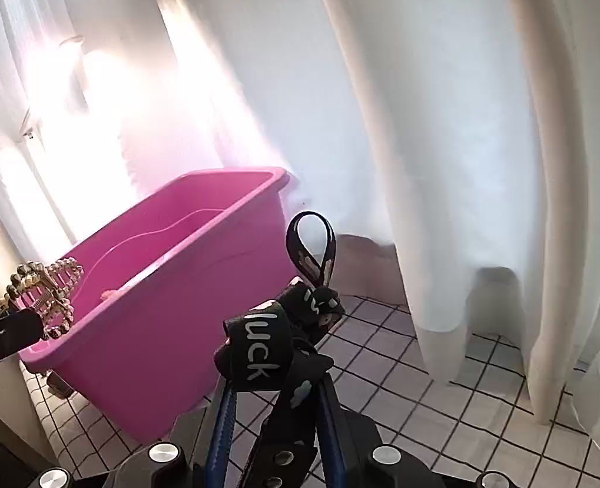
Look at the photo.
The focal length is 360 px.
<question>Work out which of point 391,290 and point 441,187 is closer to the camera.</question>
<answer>point 441,187</answer>
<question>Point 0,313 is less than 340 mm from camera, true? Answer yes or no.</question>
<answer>yes</answer>
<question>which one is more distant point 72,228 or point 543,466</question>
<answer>point 72,228</answer>
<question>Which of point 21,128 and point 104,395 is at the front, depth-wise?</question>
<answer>point 104,395</answer>
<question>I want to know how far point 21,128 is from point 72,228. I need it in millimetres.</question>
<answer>~256 mm</answer>
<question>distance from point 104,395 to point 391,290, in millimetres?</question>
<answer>~358 mm</answer>
